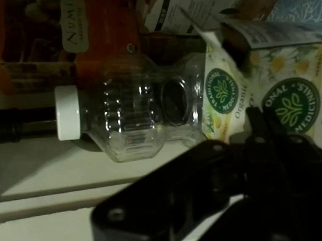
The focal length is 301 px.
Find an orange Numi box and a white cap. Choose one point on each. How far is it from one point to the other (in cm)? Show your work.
Orange Numi box: pixel (61, 35), depth ≈ 28.1 cm
White cap: pixel (68, 112), depth ≈ 20.7 cm
Difference across the image ≈ 7.9 cm
Depth difference = 28.1 - 20.7 = 7.4 cm
Distance = √(difference across the image² + depth difference²) = √(7.9² + 7.4²) = 10.8 cm
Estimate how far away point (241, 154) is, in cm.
12.5
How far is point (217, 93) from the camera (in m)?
0.192
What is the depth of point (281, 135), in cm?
13.5
